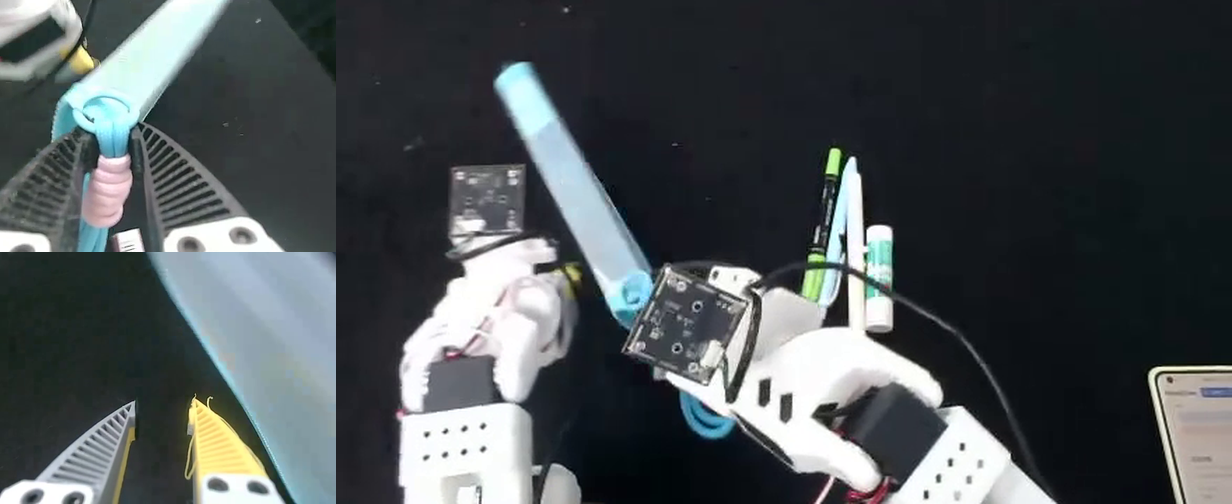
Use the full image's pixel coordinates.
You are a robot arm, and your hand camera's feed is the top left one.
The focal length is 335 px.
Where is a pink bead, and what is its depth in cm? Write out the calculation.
Position in the image: (107, 182)
Endpoints: (89, 182), (128, 195)
Size in the image = sqrt((128 - 89)^2 + (195 - 182)^2) = 41 px
True size: about 1.6 cm
Depth = focal length * true size / size in the image = 335 * 1.6 / 41 = 13.1 cm
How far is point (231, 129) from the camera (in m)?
0.336
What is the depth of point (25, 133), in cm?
26.2
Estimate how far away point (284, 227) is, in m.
0.302
